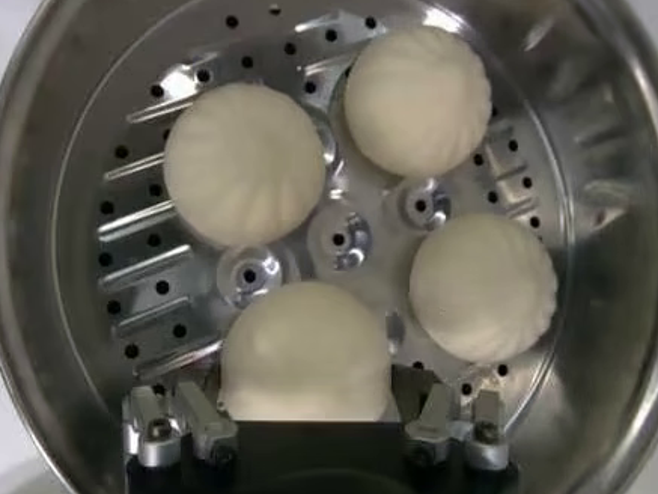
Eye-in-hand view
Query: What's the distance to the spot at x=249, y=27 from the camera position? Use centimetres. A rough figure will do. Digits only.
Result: 26
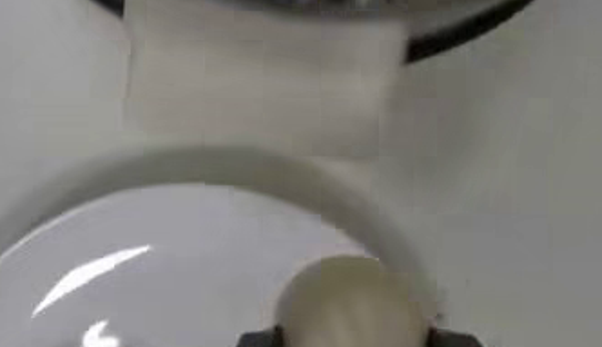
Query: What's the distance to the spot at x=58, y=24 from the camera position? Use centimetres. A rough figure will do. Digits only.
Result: 38
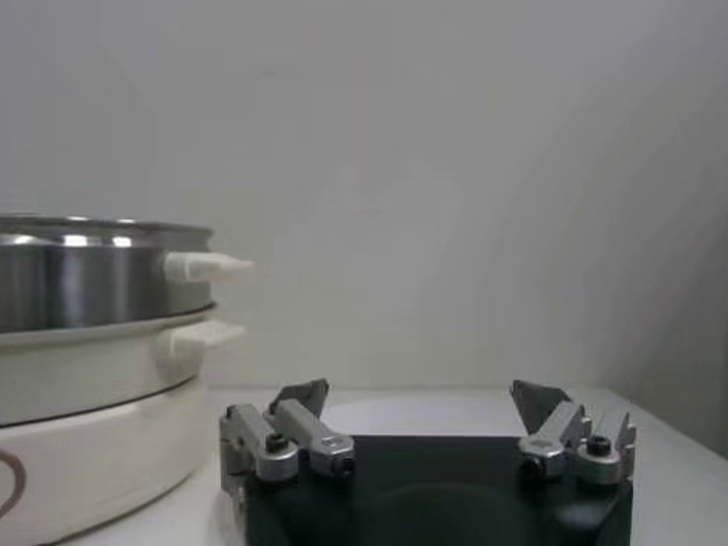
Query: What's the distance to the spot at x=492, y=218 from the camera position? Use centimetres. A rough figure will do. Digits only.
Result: 71
